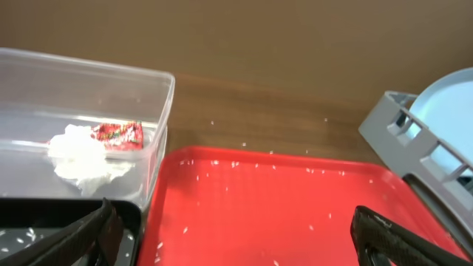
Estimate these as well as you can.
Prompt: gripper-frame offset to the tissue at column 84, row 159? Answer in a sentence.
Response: The fingertips will meet the tissue at column 84, row 159 after a gripper-frame move of 145 millimetres left, 50 millimetres down and 121 millimetres forward.

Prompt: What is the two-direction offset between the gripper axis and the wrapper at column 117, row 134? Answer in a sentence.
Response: The gripper should go 176 millimetres left and 84 millimetres down.

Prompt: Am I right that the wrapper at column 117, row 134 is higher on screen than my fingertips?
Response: Yes.

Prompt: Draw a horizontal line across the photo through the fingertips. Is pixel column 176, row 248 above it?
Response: No.

